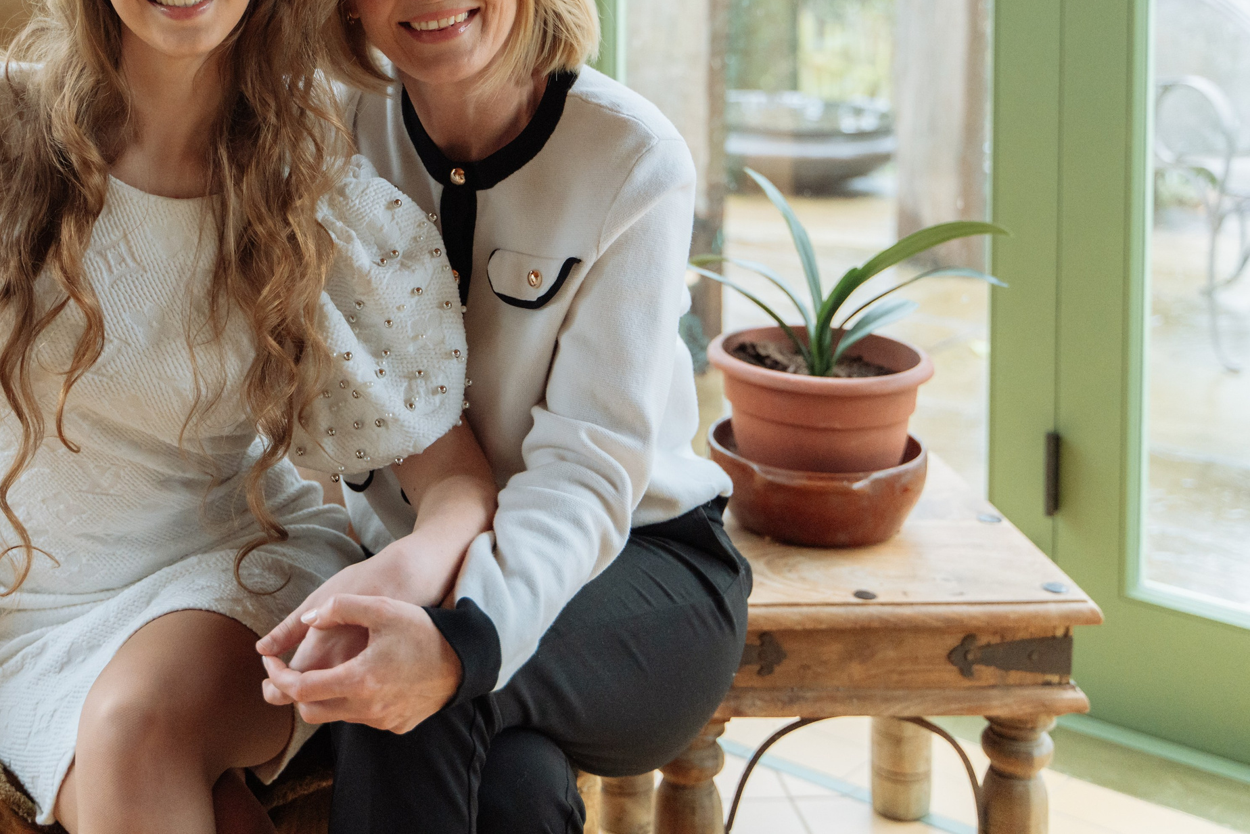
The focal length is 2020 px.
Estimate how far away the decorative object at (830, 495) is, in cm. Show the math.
Opposite edges: (710, 457), (926, 479)
Physical size ≈ 21.6 cm
Size in pixels = √((926 − 710)² + (479 − 457)²) = 217 px
Distance = focal length × physical size / size in pixels = 2020 × 21.6 / 217 = 201.1 cm
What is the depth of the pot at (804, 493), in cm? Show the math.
Opposite edges: (711, 457), (925, 478)
Physical size ≈ 21.6 cm
Size in pixels = √((925 − 711)² + (478 − 457)²) = 215 px
Distance = focal length × physical size / size in pixels = 2020 × 21.6 / 215 = 202.9 cm
